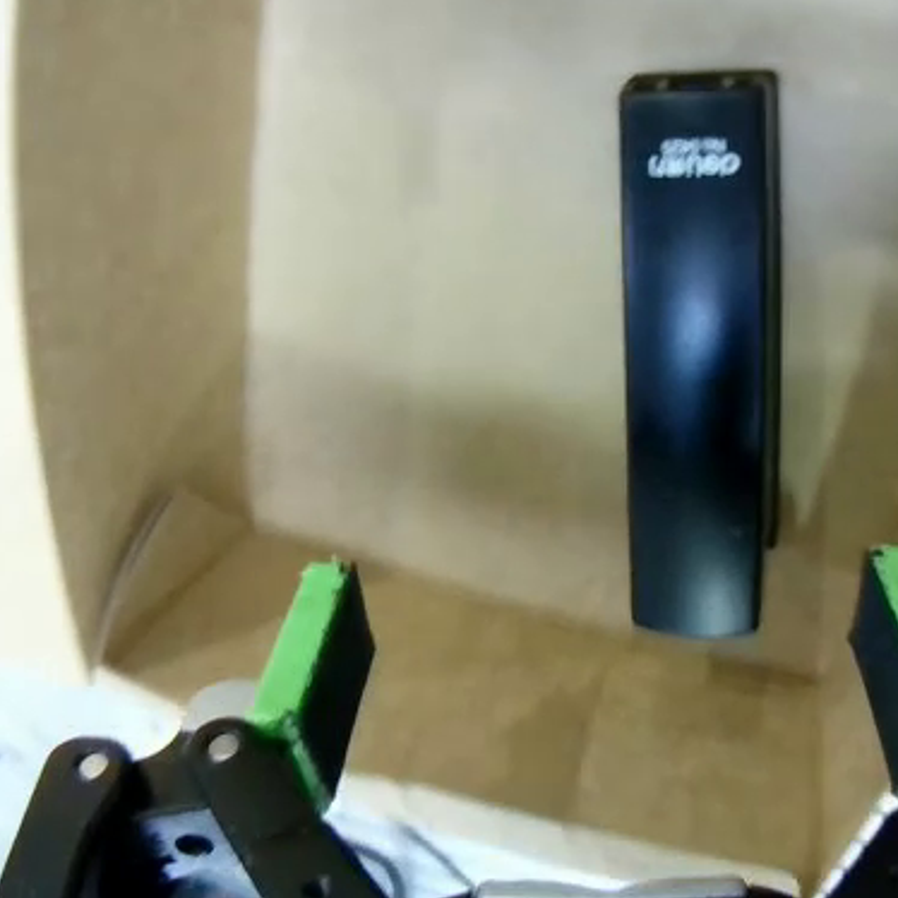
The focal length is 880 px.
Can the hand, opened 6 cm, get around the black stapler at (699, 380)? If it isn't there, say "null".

yes

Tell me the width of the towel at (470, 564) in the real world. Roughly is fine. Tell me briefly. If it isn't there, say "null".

null

